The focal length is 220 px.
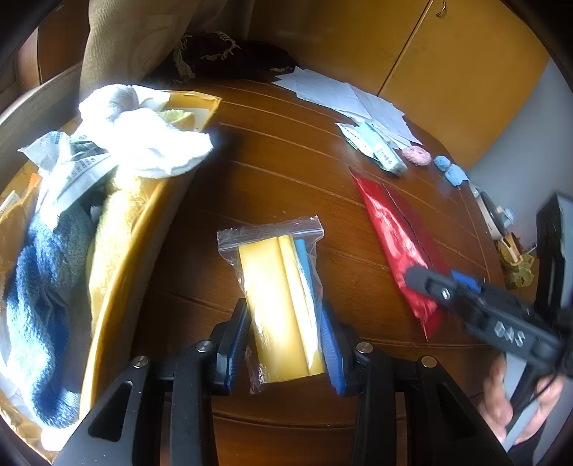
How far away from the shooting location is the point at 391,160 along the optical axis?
0.753 feet

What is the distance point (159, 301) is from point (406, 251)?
0.18m

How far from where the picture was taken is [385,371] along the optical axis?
0.203 feet

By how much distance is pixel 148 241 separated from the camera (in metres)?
0.10

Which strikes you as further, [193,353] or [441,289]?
[441,289]

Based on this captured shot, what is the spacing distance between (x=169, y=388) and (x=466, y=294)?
0.16 meters

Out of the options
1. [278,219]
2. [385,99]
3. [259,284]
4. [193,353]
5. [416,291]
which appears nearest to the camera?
[193,353]

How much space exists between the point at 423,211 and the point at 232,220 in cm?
24.0

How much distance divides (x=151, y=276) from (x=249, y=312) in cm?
7.0

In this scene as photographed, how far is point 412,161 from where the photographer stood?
0.31 metres

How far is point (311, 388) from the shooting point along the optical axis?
11.6 cm

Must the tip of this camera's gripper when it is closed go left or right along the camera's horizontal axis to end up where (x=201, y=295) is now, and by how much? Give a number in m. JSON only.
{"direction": "left", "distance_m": 0.049}

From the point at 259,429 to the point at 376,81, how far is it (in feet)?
2.31

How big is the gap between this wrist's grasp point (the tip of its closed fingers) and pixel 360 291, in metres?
0.07

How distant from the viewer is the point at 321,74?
45.4cm

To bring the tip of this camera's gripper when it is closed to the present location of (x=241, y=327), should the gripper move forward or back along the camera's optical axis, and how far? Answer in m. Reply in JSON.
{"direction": "back", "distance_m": 0.039}

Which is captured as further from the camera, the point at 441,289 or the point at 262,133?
the point at 262,133

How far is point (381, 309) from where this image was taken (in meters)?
0.16

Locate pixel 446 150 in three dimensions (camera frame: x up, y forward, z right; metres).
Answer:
(0.302, 0.495, 0.507)

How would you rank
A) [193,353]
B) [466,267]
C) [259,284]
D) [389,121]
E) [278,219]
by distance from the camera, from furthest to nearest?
[389,121] → [466,267] → [278,219] → [259,284] → [193,353]

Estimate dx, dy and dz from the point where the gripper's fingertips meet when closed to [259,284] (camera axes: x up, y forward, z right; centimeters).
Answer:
(1.6, -2.0, -1.2)

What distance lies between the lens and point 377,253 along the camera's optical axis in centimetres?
18.3

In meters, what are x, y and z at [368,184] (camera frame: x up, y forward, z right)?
(0.059, 0.190, 0.080)

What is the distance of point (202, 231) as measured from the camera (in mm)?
147

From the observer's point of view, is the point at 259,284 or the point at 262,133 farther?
the point at 262,133

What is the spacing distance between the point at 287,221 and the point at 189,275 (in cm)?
7.3

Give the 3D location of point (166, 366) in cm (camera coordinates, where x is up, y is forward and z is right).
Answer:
(-4.6, 6.8, -4.6)
